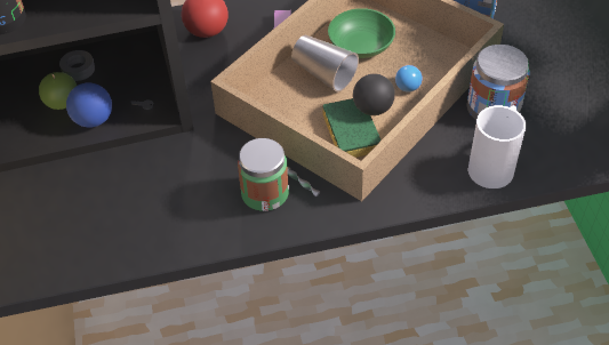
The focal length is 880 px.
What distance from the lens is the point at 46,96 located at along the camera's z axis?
1403 mm

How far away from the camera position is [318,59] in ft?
4.723

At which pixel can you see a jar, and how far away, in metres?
(498, 79), 1.336 metres

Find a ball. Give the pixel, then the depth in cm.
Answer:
(374, 94), 135.2 cm

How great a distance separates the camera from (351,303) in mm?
2032

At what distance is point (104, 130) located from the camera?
4.621 ft

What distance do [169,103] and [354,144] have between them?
319mm

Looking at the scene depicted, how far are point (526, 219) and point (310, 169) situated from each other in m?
0.976

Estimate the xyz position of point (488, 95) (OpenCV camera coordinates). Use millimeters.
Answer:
(287, -120, 1364)

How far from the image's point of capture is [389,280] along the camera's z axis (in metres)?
2.069

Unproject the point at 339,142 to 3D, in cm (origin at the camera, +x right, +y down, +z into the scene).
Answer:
(5.5, -4.7, 136.6)

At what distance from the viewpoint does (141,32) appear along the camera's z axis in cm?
155.4

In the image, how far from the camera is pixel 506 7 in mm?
1604

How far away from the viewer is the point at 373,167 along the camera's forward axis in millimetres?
1296

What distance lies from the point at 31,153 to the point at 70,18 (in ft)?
0.851
